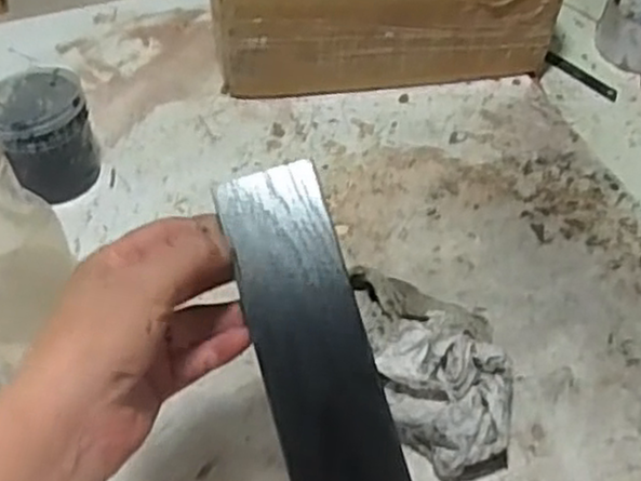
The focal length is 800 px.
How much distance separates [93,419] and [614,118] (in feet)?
2.09

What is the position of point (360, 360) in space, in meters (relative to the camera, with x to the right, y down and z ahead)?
(0.018, 0.054, 0.359)

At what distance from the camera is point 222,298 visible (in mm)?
380

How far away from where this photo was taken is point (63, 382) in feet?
0.94

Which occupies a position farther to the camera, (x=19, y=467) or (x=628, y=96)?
(x=628, y=96)

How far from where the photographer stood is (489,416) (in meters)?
0.50

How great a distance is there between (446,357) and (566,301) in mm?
148

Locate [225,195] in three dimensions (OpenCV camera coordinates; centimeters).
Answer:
(-4.5, -2.1, 37.3)

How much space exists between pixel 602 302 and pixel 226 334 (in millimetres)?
357

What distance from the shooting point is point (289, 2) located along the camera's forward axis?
26.74 inches

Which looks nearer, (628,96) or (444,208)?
(444,208)

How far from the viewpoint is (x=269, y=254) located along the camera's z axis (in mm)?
362

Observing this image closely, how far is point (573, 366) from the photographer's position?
0.57m

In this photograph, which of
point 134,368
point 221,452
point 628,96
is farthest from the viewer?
point 628,96

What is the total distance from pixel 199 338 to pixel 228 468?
0.18 meters

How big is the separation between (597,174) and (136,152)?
41.2cm

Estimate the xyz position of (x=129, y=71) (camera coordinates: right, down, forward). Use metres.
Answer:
(-0.189, -0.166, 0.781)

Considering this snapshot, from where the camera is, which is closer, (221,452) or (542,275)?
(221,452)

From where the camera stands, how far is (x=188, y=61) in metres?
0.80

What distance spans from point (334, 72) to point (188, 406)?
351 millimetres

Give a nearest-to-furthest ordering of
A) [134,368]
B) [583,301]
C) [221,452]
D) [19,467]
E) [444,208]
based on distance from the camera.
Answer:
[19,467]
[134,368]
[221,452]
[583,301]
[444,208]

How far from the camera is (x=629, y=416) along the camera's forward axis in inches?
21.55

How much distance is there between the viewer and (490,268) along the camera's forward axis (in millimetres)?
628
